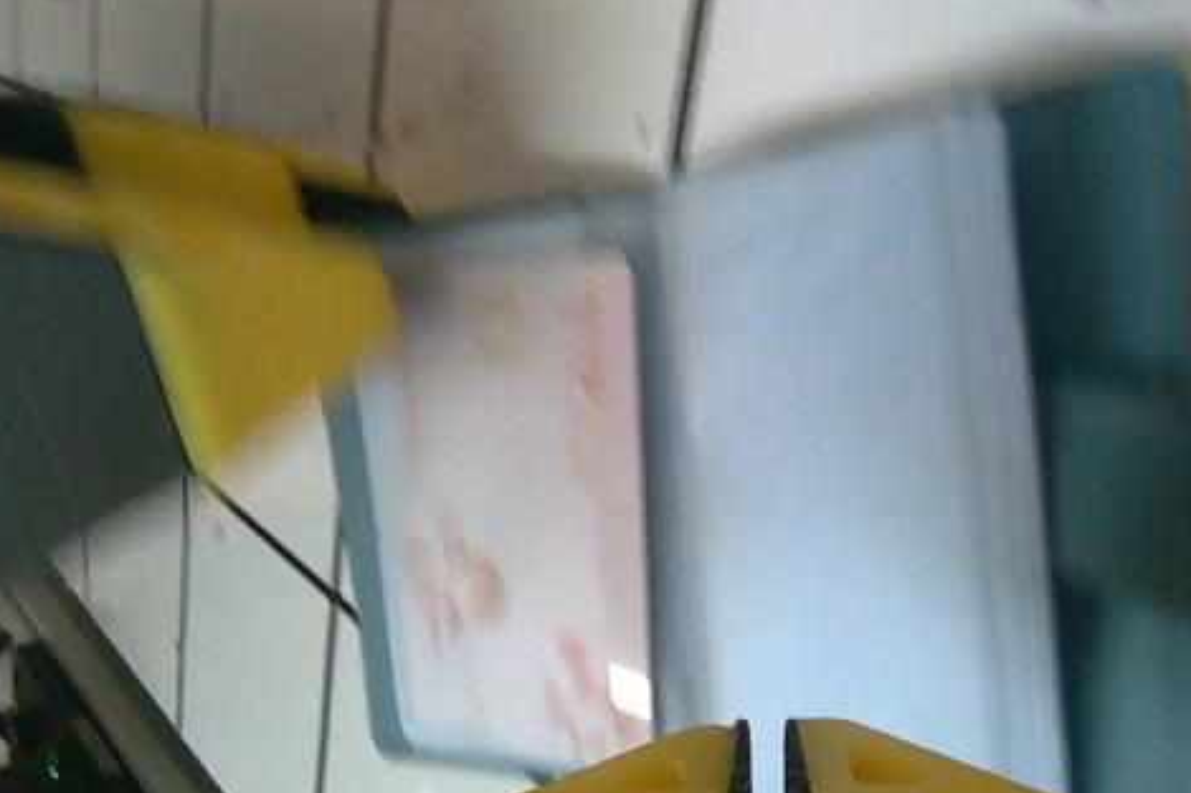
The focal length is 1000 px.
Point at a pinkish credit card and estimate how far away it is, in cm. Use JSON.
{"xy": [508, 485], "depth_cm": 17.7}
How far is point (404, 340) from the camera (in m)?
0.18
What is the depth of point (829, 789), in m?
0.07
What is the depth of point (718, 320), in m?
0.15
